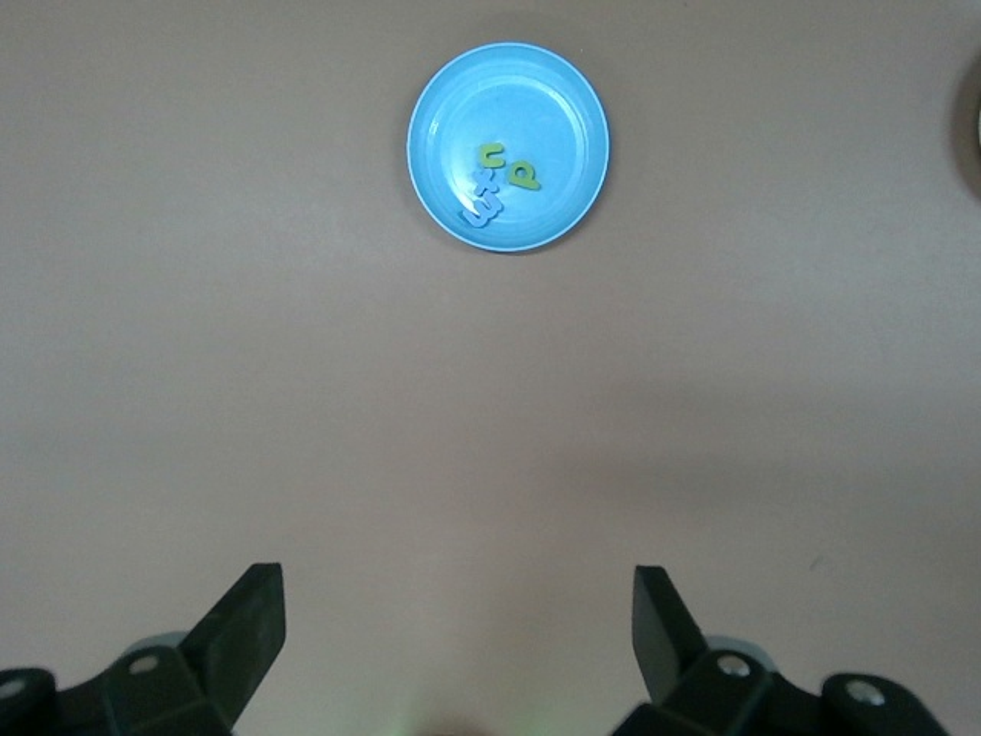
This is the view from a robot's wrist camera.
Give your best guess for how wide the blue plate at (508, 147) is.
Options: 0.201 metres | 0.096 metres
0.201 metres
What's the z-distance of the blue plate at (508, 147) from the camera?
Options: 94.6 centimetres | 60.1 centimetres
60.1 centimetres
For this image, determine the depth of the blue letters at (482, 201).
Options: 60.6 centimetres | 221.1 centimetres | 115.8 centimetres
60.6 centimetres
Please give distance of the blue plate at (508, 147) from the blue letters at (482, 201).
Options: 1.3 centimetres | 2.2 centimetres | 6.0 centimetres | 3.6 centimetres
6.0 centimetres
